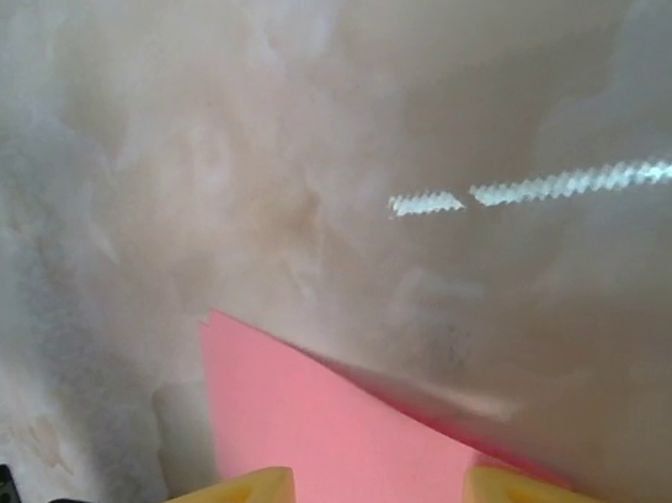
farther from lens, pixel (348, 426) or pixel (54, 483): pixel (54, 483)
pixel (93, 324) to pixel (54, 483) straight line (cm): 12.5
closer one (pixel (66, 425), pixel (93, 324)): pixel (93, 324)
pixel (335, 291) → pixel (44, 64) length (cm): 11.4
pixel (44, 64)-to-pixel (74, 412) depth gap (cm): 5.6
